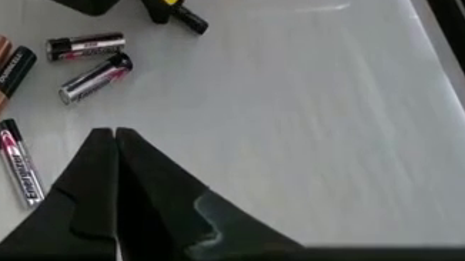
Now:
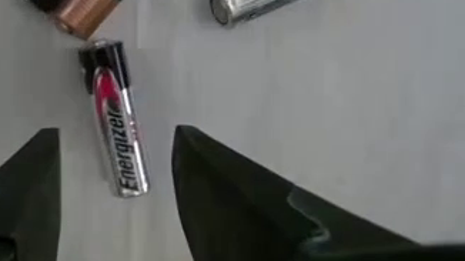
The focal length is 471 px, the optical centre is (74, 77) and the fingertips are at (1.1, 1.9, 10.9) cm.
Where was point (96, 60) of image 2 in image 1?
[1, 127]
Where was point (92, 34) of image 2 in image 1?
out of view
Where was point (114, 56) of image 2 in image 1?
[11, 125]
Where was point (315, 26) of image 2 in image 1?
[118, 100]
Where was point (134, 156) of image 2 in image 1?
[32, 177]
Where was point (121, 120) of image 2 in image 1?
[20, 158]
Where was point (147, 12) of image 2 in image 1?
[24, 102]
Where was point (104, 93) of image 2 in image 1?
[8, 144]
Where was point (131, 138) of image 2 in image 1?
[27, 168]
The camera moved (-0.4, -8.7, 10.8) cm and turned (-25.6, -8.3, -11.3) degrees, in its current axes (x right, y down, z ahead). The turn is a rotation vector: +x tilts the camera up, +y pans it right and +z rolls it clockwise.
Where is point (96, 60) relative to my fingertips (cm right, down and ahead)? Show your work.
In image 1: (1, 127)
Lens distortion: small
Without the rotation = (1, 127) rotated by (25.6, 8.3, 11.3) degrees = (81, -98)
Shift in y = -98 - 60 = -158 px
Pixels from centre = -98 - 77 = -175 px
Depth = (focal length · move down - pixels from centre · move ahead) / shift = (471 · (-8.7) - (-175) · 10.8) / (-158) = (-4097.7 - (-1890)) / (-158) = -2207.7 / (-158) = 14.0 cm
Right of the camera = (x - centre x) · depth / focal length = (96 - 74) · 14.0 / 471 = 0.7 cm
Down from the camera = (y - centre y) · depth / focal length = (60 - 77) · 14.0 / 471 = -0.5 cm
From the fingertips = (right, down, depth) - fingertips = (0.7, -0.5, 14.0) - (1.1, 1.9, 10.9) = (-0.4, -2.4, 3.1) cm
Between the fingers? no
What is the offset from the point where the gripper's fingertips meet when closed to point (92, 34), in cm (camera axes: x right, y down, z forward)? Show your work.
In image 1: out of view, so can't triangulate
Estimated depth ≈ 15.0 cm
Right of the camera = (x - centre x) · depth / focal length = (92 - 74) · 15.0 / 471 = 0.6 cm
Down from the camera = (y - centre y) · depth / focal length = (34 - 77) · 15.0 / 471 = -1.4 cm
From the fingertips = (right, down, depth) - fingertips = (0.6, -1.4, 15.0) - (1.1, 1.9, 10.9) = (-0.5, -3.3, 4.1) cm
Between the fingers? no
